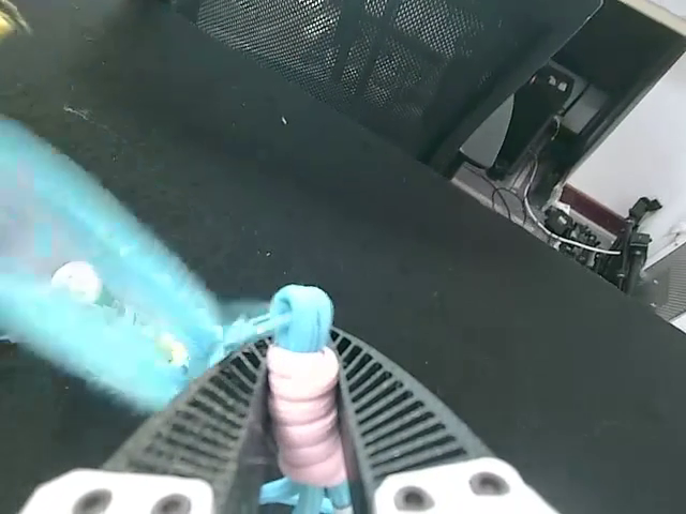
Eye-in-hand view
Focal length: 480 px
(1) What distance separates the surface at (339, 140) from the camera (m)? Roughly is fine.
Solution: It's 0.48 meters away.
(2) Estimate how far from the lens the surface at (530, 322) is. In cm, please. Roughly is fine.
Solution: I'd say 41 centimeters.
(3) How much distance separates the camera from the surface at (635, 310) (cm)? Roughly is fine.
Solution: Approximately 44 centimeters.
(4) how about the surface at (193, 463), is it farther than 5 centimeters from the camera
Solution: yes
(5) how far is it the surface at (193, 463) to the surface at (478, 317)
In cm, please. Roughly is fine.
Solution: About 34 centimeters.
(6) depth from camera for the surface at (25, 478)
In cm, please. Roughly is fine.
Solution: It's roughly 26 centimeters from the lens.
